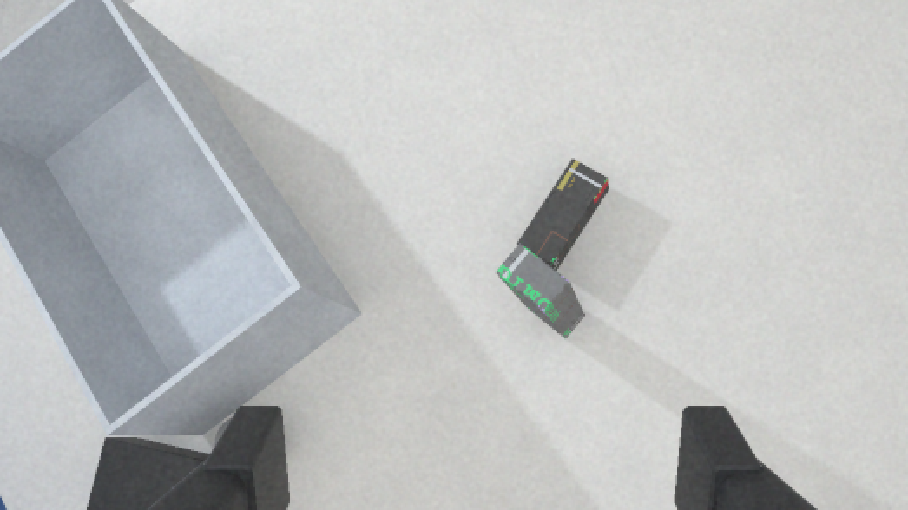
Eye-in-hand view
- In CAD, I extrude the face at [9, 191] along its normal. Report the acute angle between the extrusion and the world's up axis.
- About 90 deg
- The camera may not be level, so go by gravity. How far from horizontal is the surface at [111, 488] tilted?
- About 0 deg
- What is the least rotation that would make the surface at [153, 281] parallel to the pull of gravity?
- About 90 deg
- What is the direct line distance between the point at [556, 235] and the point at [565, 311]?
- About 3 in
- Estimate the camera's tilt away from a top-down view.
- About 18 deg
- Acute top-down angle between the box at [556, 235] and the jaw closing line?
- About 56 deg
